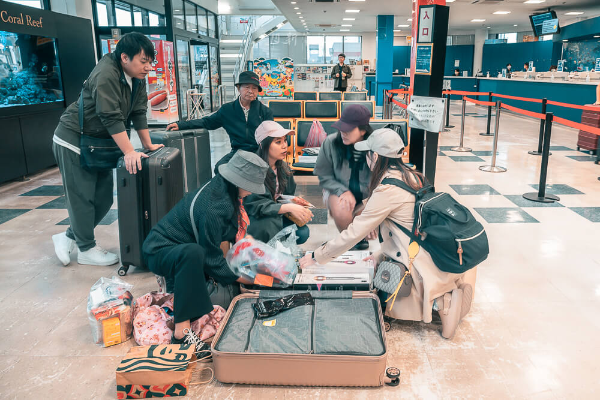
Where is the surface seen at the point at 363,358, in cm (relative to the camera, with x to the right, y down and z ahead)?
(28, 70, 209)

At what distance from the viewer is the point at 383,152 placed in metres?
2.63

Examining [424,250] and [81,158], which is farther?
[81,158]

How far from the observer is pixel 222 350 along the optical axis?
2184mm

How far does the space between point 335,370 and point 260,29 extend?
23370 millimetres

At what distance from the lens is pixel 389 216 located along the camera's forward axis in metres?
2.61

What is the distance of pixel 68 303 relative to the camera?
9.95 feet

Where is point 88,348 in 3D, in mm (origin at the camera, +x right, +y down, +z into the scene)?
(-1135, 796, 2539)

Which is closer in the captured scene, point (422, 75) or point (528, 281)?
point (528, 281)

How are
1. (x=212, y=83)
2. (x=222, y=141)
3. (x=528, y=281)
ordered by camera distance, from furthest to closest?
(x=212, y=83) → (x=222, y=141) → (x=528, y=281)

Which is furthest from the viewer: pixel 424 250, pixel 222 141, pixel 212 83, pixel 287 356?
pixel 212 83

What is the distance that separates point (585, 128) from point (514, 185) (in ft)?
3.70

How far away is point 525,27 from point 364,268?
2536cm

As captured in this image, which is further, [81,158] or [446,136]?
[446,136]

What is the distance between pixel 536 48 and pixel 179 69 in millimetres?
16205

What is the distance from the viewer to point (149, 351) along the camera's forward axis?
220cm

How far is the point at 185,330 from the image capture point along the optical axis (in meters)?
2.41

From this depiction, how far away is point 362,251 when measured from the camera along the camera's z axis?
3312mm

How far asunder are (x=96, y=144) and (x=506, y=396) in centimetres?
293

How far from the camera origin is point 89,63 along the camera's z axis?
8133 millimetres

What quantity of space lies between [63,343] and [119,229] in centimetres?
92

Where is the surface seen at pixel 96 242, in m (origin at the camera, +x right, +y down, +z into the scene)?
(-1.70, 0.36, 3.95)

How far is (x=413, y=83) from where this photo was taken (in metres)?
4.50
